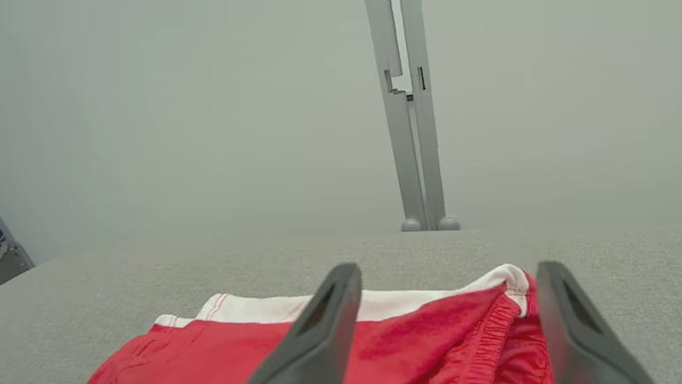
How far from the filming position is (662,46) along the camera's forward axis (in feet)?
1.841

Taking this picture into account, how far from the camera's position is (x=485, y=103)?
2.240 ft

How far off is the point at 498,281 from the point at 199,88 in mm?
733

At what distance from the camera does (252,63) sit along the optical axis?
795 millimetres

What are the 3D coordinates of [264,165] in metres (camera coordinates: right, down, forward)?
(-0.136, -0.046, 0.870)

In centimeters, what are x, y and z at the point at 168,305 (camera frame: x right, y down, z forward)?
(-16.0, 10.8, 44.2)

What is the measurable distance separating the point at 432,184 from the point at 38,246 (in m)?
0.976

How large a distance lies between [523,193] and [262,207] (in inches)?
19.60

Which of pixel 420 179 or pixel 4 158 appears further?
pixel 4 158

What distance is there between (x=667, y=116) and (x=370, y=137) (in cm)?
46.8

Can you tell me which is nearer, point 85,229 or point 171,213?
point 171,213

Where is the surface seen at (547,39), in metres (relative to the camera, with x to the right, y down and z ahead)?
(0.296, -0.222, 0.614)

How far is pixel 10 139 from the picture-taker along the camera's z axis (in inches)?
41.54

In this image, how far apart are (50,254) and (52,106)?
0.400 metres

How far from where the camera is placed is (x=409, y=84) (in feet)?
2.354

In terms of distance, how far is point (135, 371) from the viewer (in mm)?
312

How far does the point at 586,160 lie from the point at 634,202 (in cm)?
11.1

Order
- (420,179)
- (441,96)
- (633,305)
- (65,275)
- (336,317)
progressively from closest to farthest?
(336,317), (633,305), (65,275), (441,96), (420,179)

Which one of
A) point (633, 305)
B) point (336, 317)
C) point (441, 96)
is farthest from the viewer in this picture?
point (441, 96)

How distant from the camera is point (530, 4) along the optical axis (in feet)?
1.990

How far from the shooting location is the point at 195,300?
43.9 centimetres

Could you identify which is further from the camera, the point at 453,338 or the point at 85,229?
the point at 85,229

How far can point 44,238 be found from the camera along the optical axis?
116.2 centimetres
